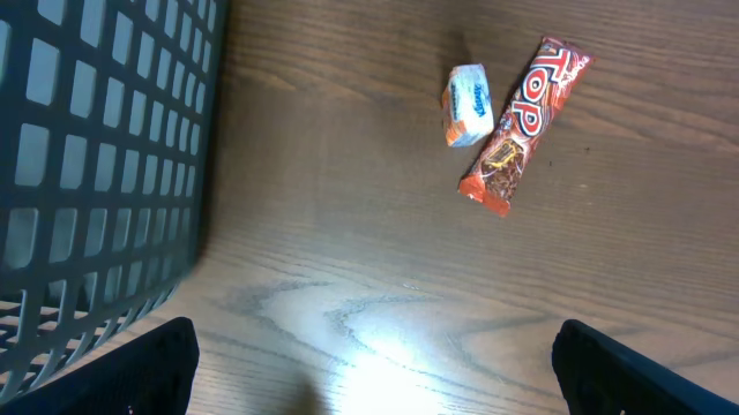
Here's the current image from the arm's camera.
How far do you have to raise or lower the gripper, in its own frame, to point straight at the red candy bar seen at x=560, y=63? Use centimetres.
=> Up by 4.1 cm
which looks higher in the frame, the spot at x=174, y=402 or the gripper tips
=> The gripper tips
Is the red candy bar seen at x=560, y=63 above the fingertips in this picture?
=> Yes
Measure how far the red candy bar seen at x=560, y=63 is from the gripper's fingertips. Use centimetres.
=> About 34.1 cm
